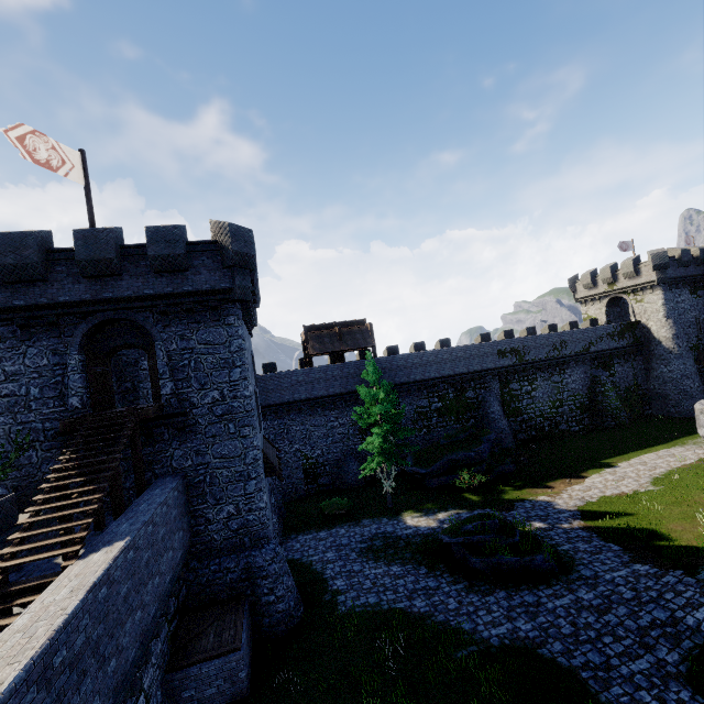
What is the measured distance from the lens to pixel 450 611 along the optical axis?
13.8m

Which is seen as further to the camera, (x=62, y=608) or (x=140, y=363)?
(x=140, y=363)

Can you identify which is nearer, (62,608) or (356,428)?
(62,608)

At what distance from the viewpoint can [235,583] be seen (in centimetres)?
1448

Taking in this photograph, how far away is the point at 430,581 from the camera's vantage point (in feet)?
51.9

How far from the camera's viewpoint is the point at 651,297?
37.3 meters

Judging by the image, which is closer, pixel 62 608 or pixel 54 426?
pixel 62 608

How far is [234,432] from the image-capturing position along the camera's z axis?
15.4 meters

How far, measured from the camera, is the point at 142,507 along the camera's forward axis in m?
11.0

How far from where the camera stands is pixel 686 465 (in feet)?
76.9

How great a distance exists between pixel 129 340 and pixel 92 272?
313 centimetres

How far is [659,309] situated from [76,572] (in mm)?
48834

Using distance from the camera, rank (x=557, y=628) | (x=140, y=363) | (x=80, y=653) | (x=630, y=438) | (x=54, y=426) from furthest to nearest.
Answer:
(x=630, y=438), (x=140, y=363), (x=54, y=426), (x=557, y=628), (x=80, y=653)

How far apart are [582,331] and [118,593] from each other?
41809 mm

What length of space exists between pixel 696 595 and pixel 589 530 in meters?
6.38

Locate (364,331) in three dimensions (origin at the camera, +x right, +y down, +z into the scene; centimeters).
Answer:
(118, -189, 3275)

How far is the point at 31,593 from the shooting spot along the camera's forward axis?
25.1 feet

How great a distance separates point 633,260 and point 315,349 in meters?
35.5

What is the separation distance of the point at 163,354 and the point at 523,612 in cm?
1715

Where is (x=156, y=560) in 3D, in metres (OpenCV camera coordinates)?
(-5.77, 6.16, 10.41)

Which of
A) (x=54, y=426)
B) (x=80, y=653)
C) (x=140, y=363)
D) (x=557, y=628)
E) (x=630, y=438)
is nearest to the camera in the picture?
(x=80, y=653)

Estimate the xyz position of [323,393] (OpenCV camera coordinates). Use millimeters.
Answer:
(-2396, 3523, 30062)

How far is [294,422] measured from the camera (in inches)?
1174
